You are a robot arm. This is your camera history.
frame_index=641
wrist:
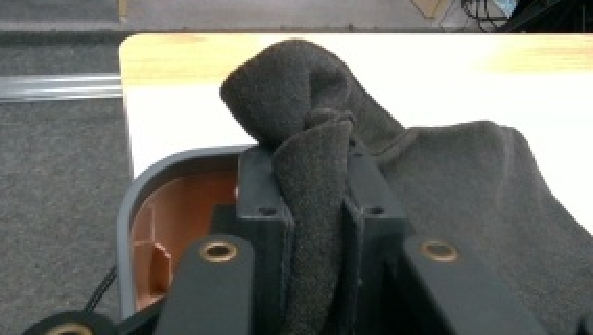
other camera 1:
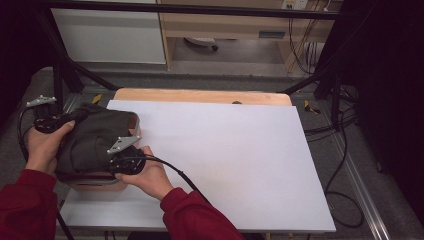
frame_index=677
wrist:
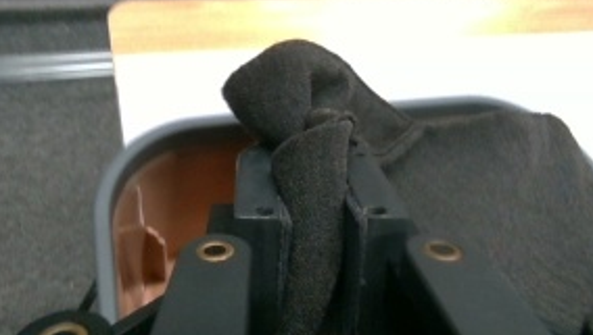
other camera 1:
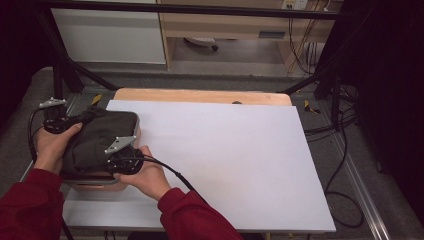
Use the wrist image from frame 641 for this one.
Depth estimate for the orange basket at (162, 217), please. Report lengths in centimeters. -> 19.3 centimeters from the camera.
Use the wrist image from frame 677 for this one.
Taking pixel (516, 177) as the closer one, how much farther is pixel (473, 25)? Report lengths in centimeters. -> About 27.6 centimeters further away.
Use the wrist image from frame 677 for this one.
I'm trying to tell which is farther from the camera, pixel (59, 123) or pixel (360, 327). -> Pixel (59, 123), by depth.
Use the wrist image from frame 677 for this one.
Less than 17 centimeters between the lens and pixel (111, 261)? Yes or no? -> Yes
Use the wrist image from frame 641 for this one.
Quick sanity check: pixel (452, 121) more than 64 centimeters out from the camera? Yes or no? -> No
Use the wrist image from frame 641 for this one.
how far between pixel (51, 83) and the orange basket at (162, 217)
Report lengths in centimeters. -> That's roughly 110.6 centimeters.
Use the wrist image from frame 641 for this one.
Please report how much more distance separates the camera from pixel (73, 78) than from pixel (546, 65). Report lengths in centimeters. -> I'd say 60.0 centimeters.
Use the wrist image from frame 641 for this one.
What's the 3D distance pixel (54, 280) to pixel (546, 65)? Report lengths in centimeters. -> About 86.0 centimeters, straight-line.
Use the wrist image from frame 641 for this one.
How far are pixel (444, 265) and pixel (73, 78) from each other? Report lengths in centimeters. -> It comes to 124.6 centimeters.
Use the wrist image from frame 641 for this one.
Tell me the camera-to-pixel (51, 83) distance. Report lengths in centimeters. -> Estimated at 110.7 centimeters.
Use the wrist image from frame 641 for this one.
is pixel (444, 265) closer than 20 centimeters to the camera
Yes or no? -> Yes
